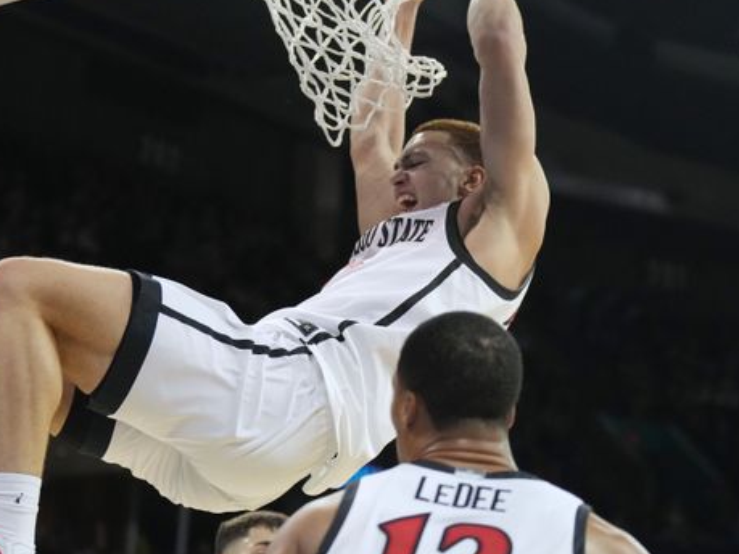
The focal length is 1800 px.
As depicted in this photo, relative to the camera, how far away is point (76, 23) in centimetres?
1934

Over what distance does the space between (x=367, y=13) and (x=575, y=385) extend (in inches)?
562

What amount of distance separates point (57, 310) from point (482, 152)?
4.01ft

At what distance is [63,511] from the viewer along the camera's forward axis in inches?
622

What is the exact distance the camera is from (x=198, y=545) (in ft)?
52.1

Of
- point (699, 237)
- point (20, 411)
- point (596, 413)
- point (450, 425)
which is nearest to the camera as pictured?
point (450, 425)

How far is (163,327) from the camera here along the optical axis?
3.82 m

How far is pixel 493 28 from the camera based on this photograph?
4.32 metres

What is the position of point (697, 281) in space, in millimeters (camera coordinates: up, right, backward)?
(-52, 4383, -24216)

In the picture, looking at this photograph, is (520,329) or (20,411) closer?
(20,411)

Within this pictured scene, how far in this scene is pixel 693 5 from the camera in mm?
18826

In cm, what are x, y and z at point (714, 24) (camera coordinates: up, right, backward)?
(269, 367, -1931)

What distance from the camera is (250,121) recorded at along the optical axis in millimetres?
21340

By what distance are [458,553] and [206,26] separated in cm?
1596

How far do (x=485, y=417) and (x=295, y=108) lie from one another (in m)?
18.5

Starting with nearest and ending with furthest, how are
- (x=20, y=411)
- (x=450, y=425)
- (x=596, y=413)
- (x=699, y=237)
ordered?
(x=450, y=425)
(x=20, y=411)
(x=596, y=413)
(x=699, y=237)

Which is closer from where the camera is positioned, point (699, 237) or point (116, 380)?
point (116, 380)

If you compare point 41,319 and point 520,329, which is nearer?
point 41,319

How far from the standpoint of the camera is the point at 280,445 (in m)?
3.96

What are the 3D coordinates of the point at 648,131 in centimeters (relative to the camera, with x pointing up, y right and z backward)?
(177, 337, -2191)

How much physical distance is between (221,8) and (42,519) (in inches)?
209

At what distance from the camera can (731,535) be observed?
18272 mm

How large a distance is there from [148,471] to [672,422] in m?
15.9
